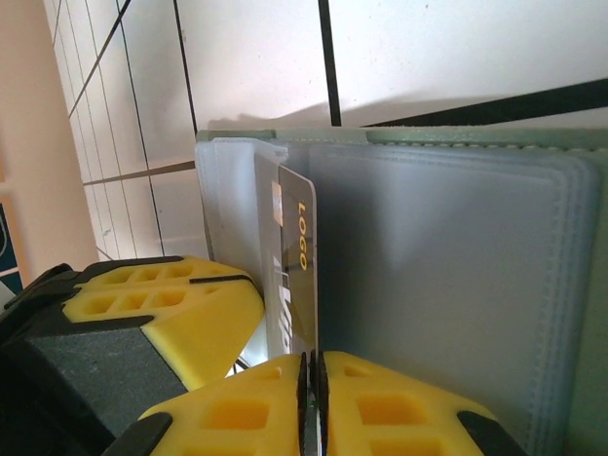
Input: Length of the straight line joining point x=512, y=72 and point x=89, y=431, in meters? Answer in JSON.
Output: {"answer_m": 0.158}
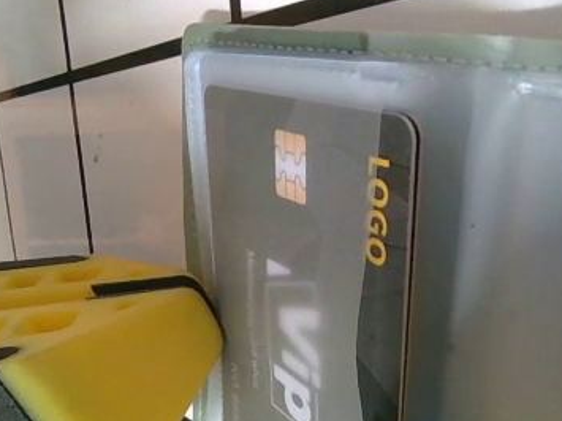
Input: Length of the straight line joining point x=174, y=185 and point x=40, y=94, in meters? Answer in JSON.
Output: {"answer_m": 0.103}
